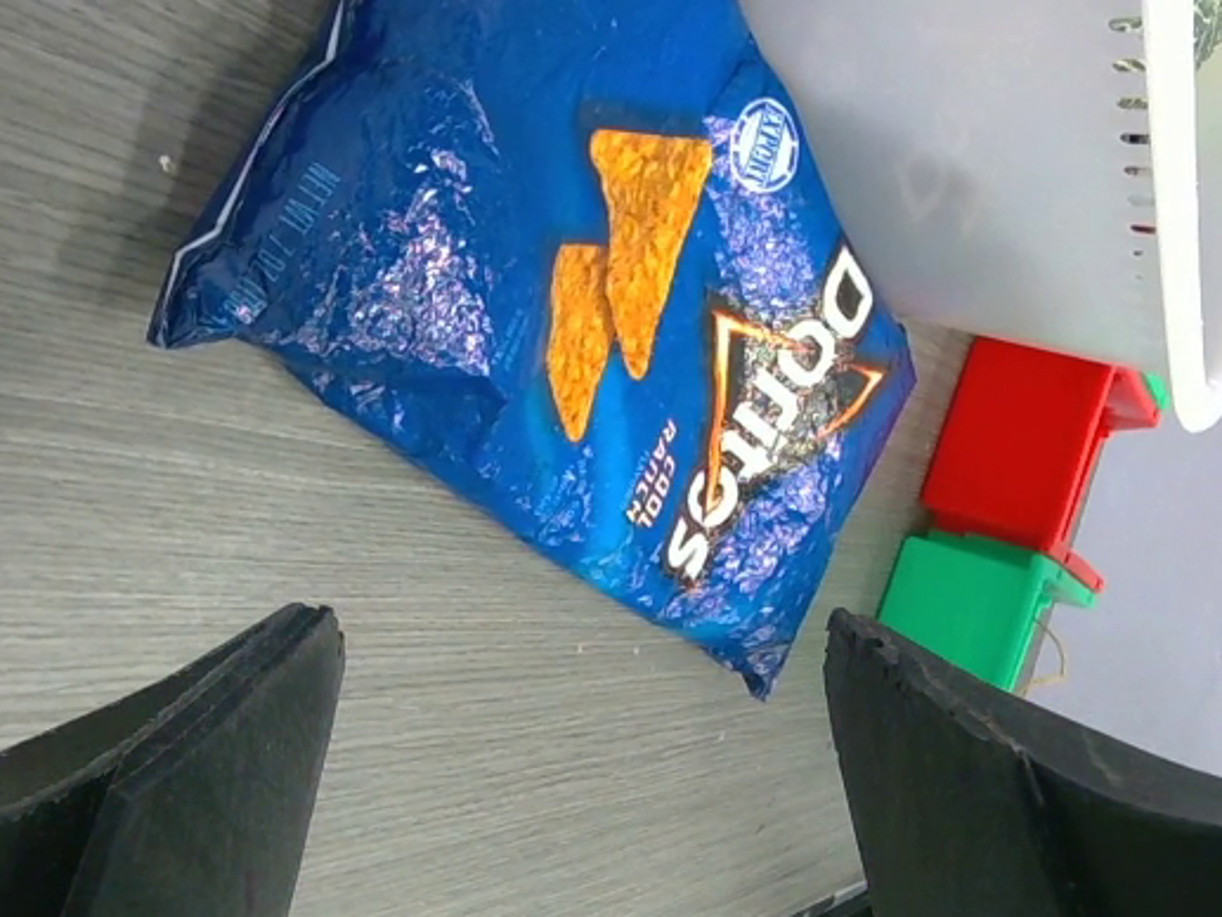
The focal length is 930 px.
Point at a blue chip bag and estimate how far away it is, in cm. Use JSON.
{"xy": [528, 225], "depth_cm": 22.2}
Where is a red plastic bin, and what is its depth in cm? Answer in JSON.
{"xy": [1031, 419], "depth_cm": 49.1}
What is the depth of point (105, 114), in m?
0.18
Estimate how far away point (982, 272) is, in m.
0.33
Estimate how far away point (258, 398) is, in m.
0.22
